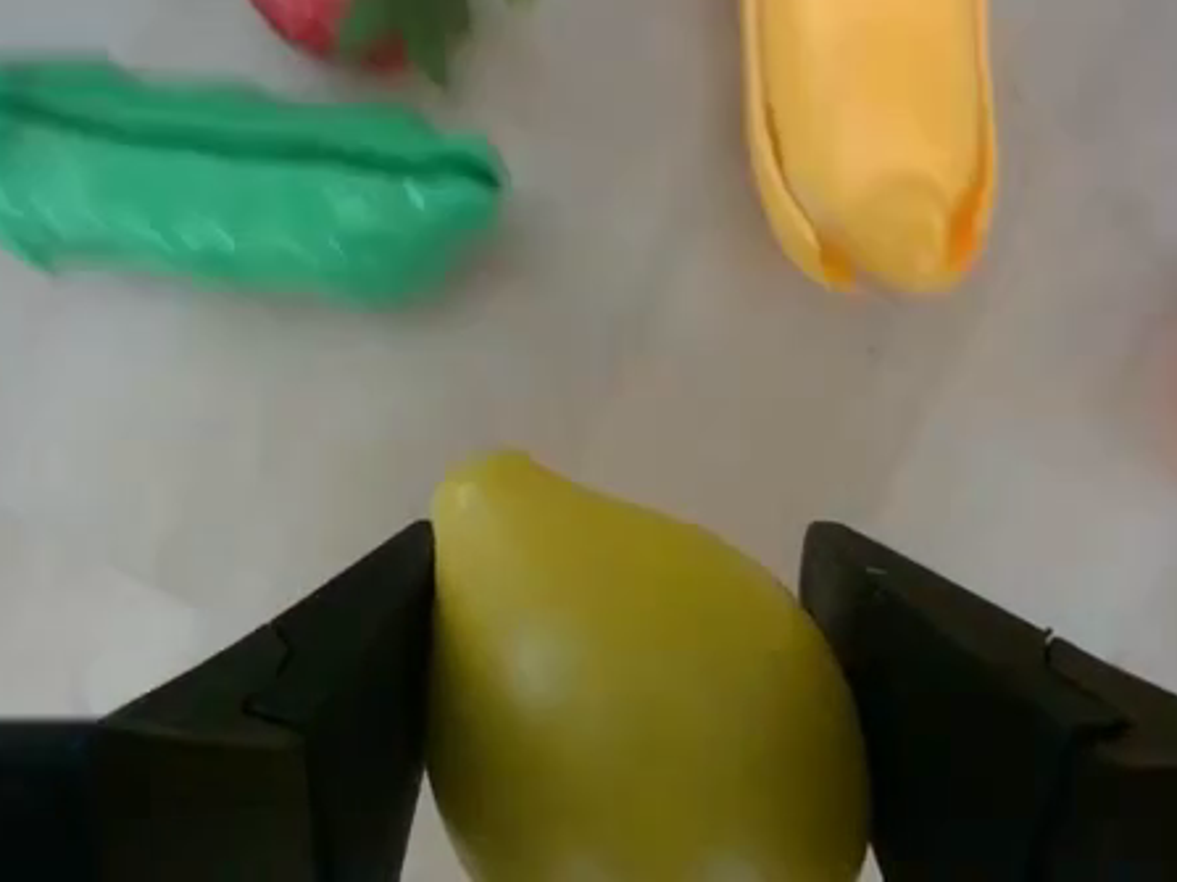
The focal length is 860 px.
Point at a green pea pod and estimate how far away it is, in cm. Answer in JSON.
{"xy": [193, 180], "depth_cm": 11.4}
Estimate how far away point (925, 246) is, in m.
0.10
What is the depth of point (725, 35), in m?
0.14
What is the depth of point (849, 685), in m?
0.09
